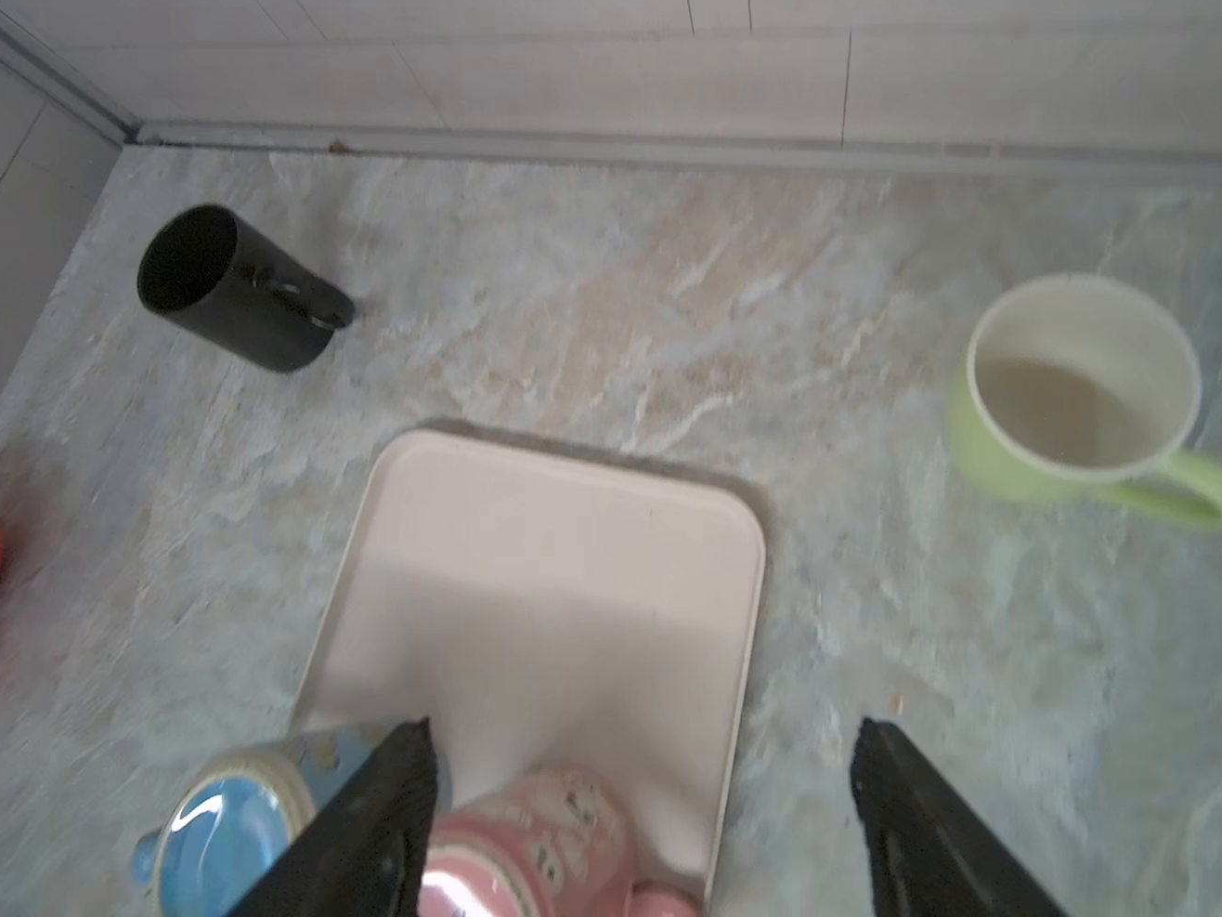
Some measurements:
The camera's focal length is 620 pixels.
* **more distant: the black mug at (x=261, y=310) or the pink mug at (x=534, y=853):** The black mug.
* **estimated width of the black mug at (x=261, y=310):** 3 in.
